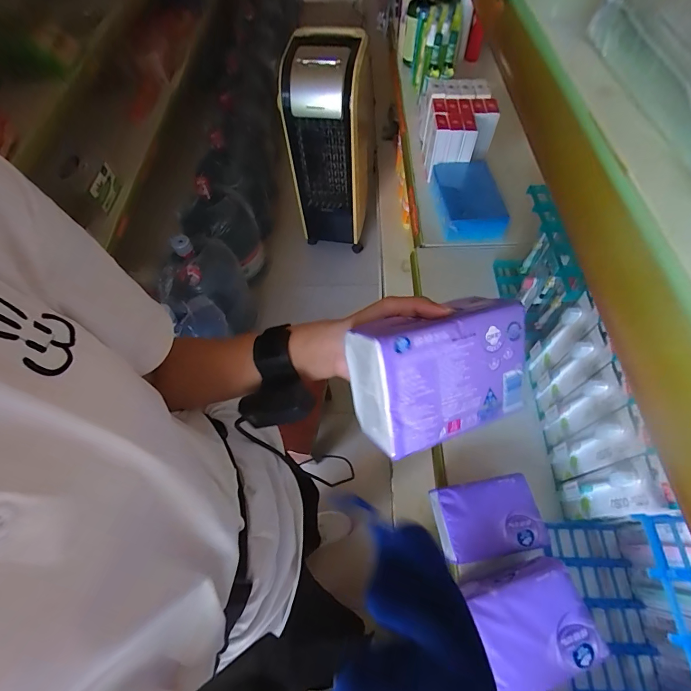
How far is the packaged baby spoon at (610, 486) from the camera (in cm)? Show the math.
Opposite edges: (562, 510), (668, 482)
Actual size across the view ≈ 14.1 cm
Size in the image = sqrt((668 - 562)^2 + (510 - 482)^2) = 110 px
Focal length ≈ 360 px
Depth = focal length * actual size / size in the image = 360 * 14.1 / 110 = 46.1 cm
